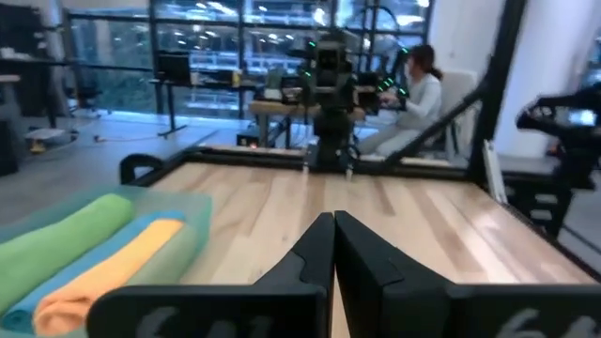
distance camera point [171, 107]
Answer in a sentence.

From the viewpoint of this photo, point [171, 107] is 12.8 feet away.

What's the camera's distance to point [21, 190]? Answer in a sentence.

Point [21, 190] is at a depth of 7.6 feet.

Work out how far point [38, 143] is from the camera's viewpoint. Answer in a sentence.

Along the camera's viewing axis, point [38, 143] is 10.4 feet out.

